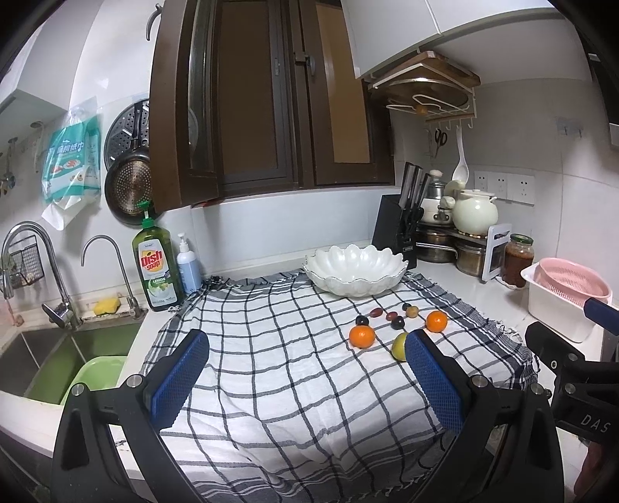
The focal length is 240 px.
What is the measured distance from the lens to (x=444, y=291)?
0.547m

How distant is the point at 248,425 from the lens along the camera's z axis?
10.04 inches

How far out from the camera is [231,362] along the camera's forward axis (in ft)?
1.248

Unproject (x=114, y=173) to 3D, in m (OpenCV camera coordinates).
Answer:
(-0.550, -0.257, 0.477)

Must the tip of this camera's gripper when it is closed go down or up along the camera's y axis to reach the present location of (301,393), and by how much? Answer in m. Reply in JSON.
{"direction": "down", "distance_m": 0.155}

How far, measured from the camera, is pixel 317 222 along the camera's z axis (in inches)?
30.54

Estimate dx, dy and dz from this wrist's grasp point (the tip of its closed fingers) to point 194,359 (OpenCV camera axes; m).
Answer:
(-0.050, 0.008, -0.039)

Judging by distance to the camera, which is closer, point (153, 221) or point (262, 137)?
point (153, 221)

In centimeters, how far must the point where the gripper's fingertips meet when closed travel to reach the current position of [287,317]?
40.3

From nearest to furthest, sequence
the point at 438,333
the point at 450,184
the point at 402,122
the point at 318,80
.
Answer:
the point at 438,333
the point at 450,184
the point at 318,80
the point at 402,122

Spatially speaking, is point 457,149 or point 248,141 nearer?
point 457,149

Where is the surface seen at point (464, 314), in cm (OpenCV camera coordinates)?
(35.5, 11.5, 44.2)

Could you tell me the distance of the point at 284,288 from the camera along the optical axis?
0.662 meters

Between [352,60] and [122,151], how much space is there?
0.914 meters

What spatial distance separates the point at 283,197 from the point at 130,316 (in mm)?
593

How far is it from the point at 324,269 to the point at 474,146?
71.9cm

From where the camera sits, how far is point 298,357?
0.391 m

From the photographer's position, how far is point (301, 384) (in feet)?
1.077

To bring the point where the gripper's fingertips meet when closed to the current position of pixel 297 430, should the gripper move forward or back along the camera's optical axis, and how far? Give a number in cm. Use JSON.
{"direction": "forward", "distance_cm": 12.0}

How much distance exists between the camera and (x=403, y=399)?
0.276 m

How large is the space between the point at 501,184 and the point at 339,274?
650mm

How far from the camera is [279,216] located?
28.58 inches

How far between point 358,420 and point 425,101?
777 millimetres

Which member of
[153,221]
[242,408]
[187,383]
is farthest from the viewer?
[153,221]

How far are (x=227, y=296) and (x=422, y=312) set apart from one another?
1.641 feet

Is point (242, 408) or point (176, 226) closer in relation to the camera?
point (242, 408)

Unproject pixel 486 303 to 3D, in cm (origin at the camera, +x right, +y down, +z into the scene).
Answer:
(45.2, 10.0, 46.7)
